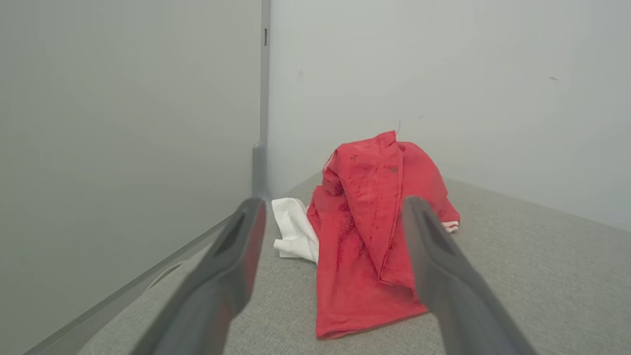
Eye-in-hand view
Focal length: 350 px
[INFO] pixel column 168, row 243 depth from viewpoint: 76.6 cm
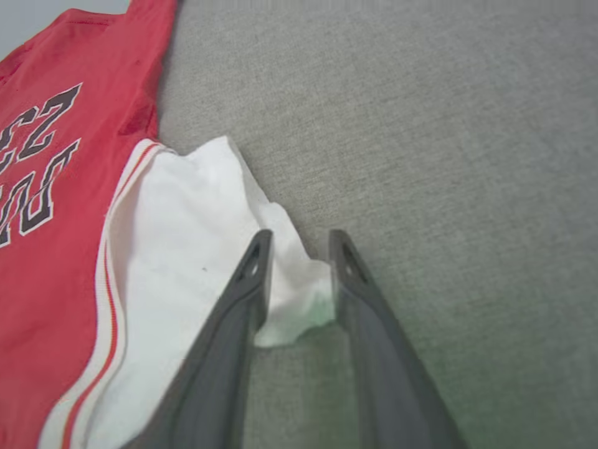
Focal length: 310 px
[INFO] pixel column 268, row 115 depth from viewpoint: 16.7 cm
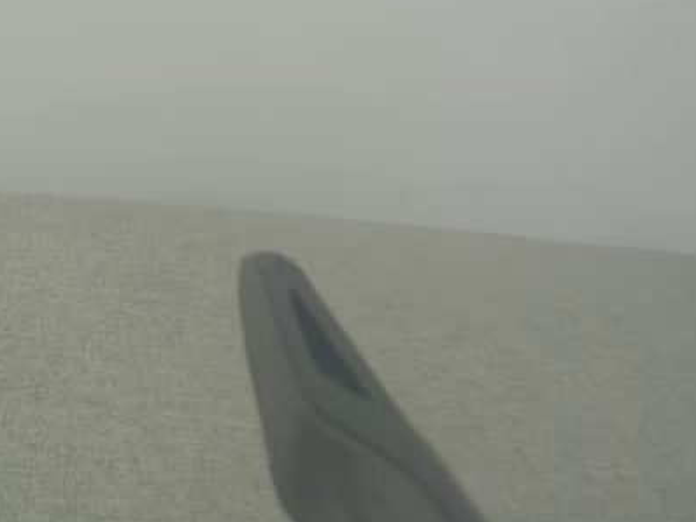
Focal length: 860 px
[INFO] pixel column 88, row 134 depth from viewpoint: 58.8 cm
